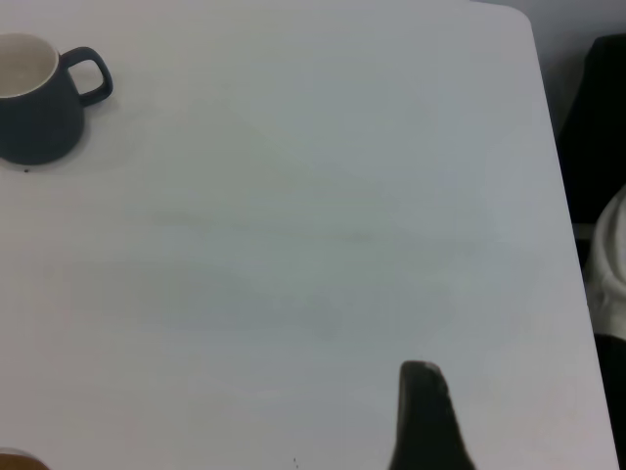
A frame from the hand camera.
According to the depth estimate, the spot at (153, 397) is 45 cm from the camera.
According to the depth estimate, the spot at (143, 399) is 45 cm from the camera.
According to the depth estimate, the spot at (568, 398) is 48 cm from the camera.
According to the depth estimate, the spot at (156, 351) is 47 cm from the camera.
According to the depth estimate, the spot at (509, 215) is 56 cm from the camera.
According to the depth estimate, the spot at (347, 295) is 50 cm from the camera.
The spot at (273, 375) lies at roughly 46 cm from the camera.
